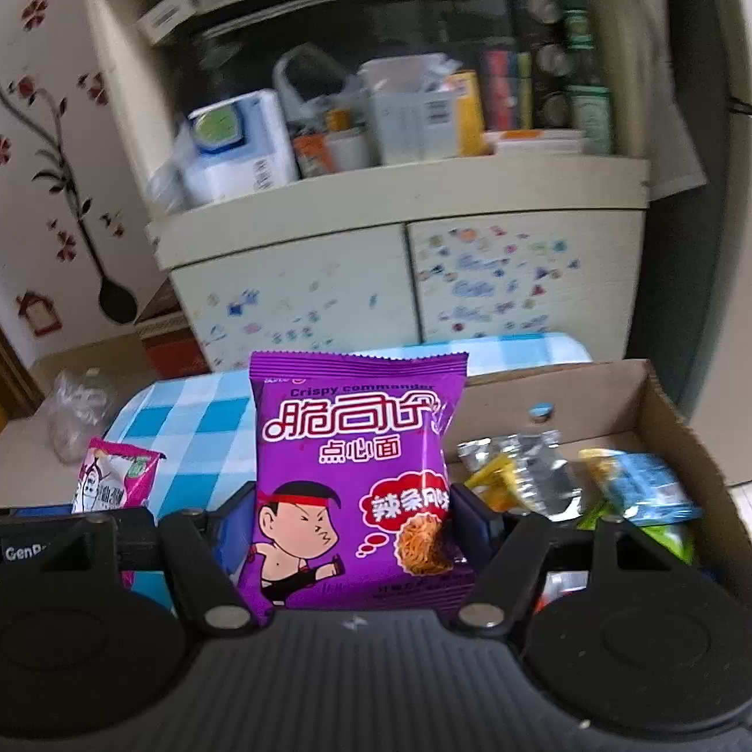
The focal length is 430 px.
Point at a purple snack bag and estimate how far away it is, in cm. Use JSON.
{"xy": [354, 463], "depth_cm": 12.9}
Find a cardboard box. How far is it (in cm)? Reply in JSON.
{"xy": [672, 417], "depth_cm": 25.0}
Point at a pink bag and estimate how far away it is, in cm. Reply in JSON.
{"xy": [117, 480], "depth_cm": 20.5}
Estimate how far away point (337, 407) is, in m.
0.143
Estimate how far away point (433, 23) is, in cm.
32.8
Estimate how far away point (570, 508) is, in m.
0.244
